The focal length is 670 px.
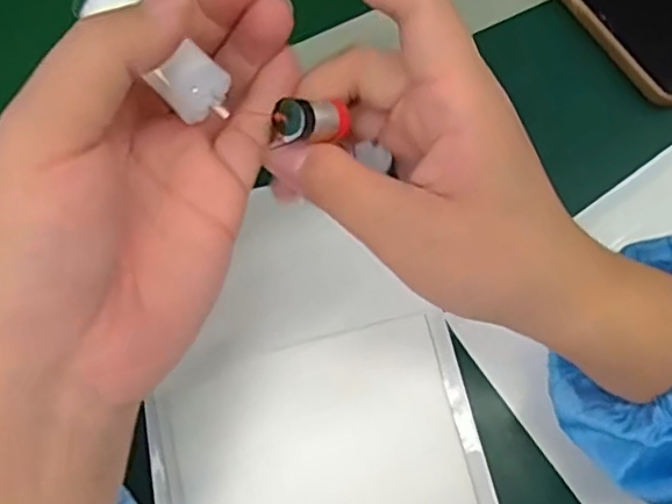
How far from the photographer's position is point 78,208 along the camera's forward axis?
0.18m

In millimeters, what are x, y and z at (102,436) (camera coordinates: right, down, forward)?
(-70, 56, 203)

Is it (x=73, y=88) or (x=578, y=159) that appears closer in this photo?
(x=73, y=88)

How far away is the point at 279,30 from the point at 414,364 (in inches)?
7.08

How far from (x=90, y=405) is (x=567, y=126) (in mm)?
339

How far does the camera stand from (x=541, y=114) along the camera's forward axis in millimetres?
428

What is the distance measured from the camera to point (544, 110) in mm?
427

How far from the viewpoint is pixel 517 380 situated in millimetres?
337

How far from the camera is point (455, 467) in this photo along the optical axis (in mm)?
326

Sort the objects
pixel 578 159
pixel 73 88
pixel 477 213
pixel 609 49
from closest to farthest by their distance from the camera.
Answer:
1. pixel 73 88
2. pixel 477 213
3. pixel 609 49
4. pixel 578 159

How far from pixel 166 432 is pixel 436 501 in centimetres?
13.5

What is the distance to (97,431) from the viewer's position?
0.658ft

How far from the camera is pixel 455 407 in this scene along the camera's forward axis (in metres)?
0.33

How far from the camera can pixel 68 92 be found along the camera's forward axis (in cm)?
17.0

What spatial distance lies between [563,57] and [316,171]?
23.6 cm

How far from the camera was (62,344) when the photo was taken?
0.18m

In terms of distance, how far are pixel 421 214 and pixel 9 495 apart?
0.15 metres

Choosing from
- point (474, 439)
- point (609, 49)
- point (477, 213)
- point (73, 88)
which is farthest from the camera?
point (609, 49)

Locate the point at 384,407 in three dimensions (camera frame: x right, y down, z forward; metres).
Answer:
(0.024, 0.078, 0.337)

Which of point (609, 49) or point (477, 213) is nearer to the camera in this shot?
point (477, 213)

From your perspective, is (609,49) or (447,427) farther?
(609,49)

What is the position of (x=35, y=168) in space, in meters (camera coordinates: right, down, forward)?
(-0.075, -0.021, 0.169)

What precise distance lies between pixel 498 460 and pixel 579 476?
4.0cm
